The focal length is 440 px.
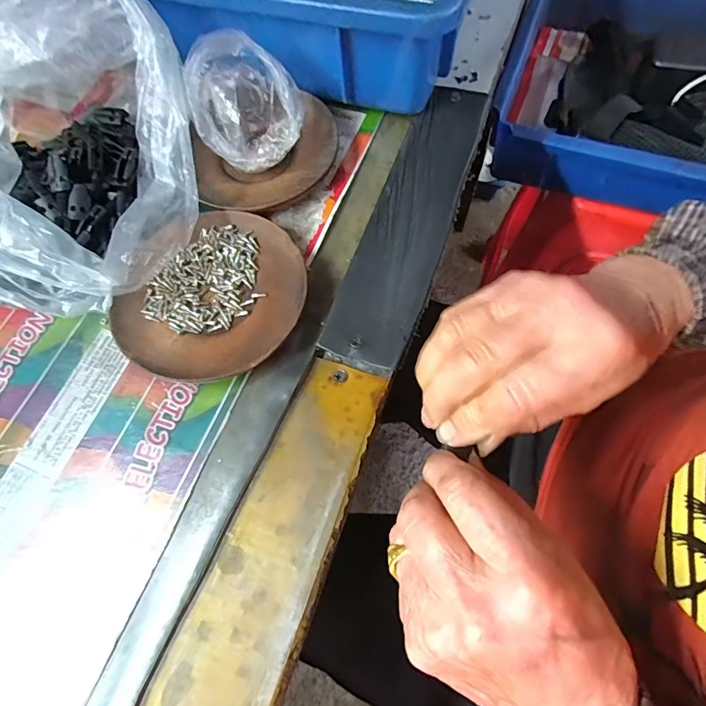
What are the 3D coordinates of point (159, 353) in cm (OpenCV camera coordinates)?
(-11.0, 0.0, 25.1)

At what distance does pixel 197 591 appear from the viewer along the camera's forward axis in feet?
0.704

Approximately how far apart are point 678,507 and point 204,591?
0.794 feet

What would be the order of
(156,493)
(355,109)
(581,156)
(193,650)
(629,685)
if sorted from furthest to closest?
(581,156)
(355,109)
(156,493)
(193,650)
(629,685)

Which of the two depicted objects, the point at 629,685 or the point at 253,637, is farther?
the point at 253,637

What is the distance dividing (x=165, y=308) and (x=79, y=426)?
0.273ft

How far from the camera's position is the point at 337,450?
0.786 feet

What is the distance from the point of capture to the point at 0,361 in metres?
0.272

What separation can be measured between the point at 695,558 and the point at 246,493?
22.0 centimetres

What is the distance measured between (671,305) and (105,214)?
12.93 inches

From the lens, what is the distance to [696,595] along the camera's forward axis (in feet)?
0.666

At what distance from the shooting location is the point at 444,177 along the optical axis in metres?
0.302

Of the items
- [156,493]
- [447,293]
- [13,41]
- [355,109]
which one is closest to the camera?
[156,493]

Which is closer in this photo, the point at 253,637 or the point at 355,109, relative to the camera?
the point at 253,637

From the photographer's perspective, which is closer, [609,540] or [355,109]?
[609,540]

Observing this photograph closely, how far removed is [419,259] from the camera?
0.276 m

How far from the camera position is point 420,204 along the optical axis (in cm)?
29.2

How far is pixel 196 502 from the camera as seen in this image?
23.0cm

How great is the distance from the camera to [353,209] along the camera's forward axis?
303 mm

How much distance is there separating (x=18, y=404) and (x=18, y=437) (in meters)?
0.021

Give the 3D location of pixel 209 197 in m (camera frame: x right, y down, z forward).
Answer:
(-0.098, -0.106, 0.300)

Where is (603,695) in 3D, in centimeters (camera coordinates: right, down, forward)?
(8.8, 11.9, 15.4)

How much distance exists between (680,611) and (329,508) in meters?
0.173
